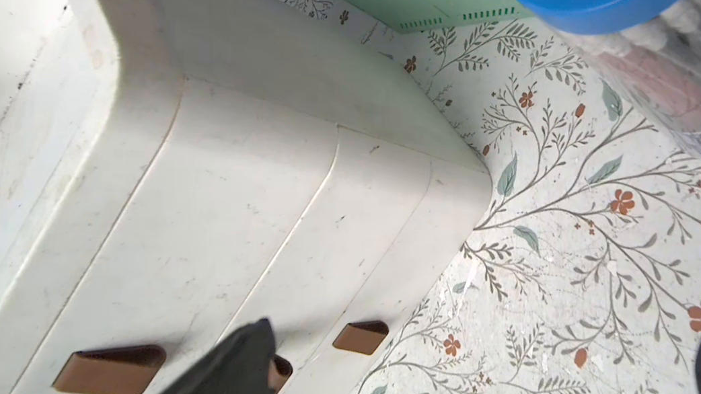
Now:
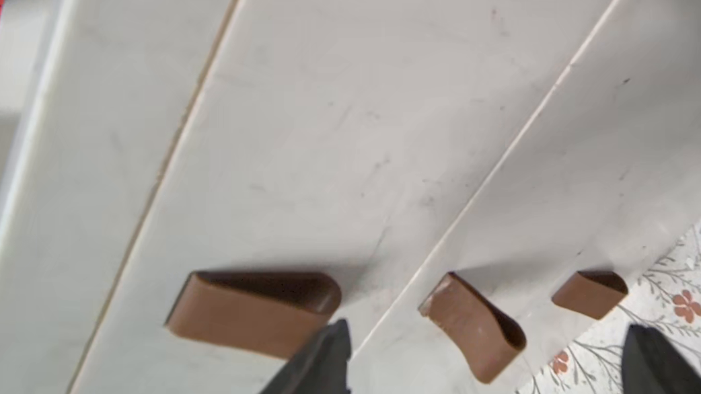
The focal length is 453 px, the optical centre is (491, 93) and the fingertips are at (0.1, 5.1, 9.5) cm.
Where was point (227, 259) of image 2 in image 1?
[95, 343]
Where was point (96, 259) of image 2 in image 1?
[21, 351]
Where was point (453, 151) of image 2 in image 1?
[235, 268]
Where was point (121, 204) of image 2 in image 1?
[41, 321]
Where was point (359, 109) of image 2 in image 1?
[175, 258]
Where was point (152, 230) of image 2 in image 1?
[54, 332]
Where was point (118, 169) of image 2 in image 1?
[44, 304]
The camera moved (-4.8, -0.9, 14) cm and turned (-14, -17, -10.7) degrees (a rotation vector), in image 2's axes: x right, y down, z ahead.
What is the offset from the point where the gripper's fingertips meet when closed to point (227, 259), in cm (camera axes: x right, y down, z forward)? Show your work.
Match in image 1: (95, 343)
Lens distortion: small, but non-square pixels can throw off triangulation
Estimated depth ≈ 10.4 cm
Right of the camera ≈ -6.1 cm
Down from the camera ≈ 3.6 cm
From the fingertips = (right, down, depth) - fingertips = (-6.1, 3.6, 10.4) - (0.1, 5.1, 9.5) = (-6.2, -1.5, 0.9) cm
Would the fingertips close on that exact spot? no
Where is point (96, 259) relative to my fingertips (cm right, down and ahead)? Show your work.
Match in image 1: (21, 351)
Lens distortion: small
Without the rotation = (21, 351) rotated by (14, 17, 10.7) degrees = (241, 129)
Parallax in x = 241 - 96 = 145 px
Pixels from centre = 241 - 491 = -250 px
Depth = (focal length * move right - pixels from centre * move ahead) / parallax = (453 * (-4.8) - (-250) * 14) / 145 = (-2174.4 - (-3500)) / 145 = 1325.6 / 145 = 9.1 cm
Right of the camera ≈ -7.9 cm
Down from the camera ≈ 3.2 cm
From the fingertips = (right, down, depth) - fingertips = (-7.9, 3.2, 9.1) - (0.1, 5.1, 9.5) = (-8.0, -1.9, -0.4) cm
Would the fingertips close on that exact spot? no
